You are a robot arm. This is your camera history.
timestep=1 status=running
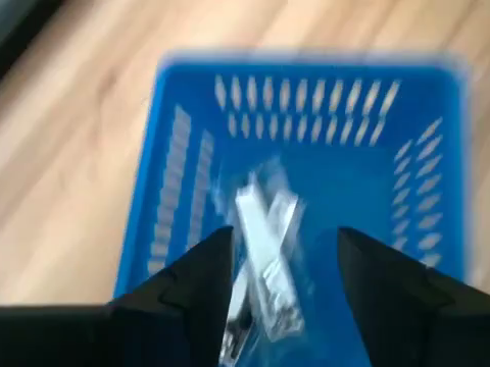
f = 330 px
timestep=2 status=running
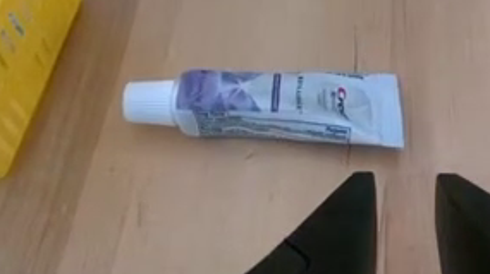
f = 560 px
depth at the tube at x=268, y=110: 7.9 inches
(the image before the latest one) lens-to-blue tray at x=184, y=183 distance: 5.7 inches
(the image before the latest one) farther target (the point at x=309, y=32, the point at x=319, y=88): The point at x=309, y=32
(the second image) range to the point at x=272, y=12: 9.5 inches
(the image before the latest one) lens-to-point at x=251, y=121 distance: 6.3 inches
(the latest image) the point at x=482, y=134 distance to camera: 7.8 inches
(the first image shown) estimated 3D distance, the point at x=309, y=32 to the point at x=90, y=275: 7.1 inches
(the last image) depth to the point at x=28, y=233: 8.5 inches
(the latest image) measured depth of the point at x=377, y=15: 9.1 inches
